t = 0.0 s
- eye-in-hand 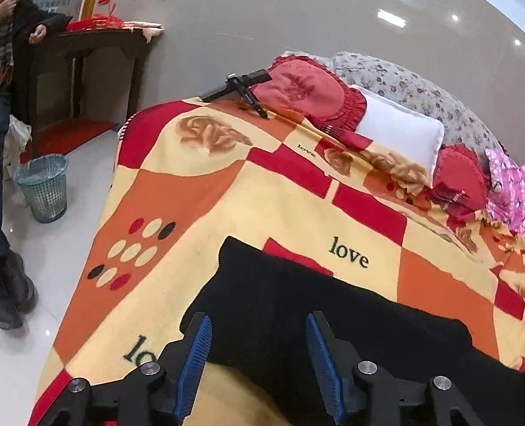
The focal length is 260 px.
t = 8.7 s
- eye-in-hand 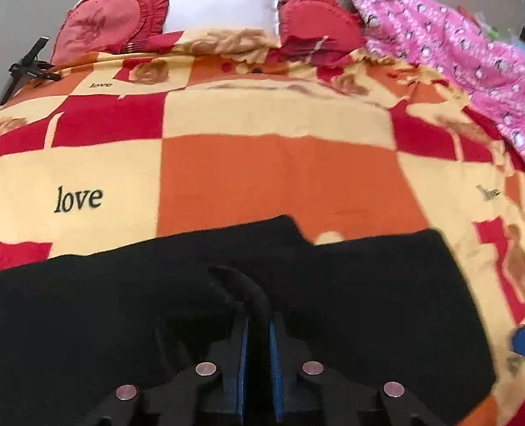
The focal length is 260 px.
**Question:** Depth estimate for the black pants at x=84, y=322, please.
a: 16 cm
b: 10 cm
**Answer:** b: 10 cm

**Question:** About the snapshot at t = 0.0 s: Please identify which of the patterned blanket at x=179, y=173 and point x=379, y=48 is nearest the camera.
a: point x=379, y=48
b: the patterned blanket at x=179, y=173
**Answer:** b: the patterned blanket at x=179, y=173

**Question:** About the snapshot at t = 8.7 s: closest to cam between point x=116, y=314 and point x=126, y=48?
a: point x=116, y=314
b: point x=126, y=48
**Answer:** a: point x=116, y=314

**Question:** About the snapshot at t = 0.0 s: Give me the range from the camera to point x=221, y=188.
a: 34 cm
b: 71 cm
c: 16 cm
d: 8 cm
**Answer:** a: 34 cm

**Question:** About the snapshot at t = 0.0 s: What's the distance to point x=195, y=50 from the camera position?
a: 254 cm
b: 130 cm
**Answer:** b: 130 cm

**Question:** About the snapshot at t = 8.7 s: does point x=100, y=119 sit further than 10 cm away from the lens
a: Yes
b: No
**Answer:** a: Yes

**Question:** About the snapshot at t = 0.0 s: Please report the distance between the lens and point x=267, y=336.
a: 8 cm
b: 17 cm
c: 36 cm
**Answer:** b: 17 cm

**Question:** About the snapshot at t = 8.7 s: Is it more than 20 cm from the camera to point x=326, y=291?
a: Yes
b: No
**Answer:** b: No

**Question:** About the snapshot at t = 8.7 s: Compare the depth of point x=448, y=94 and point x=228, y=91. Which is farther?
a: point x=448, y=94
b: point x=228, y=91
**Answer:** a: point x=448, y=94

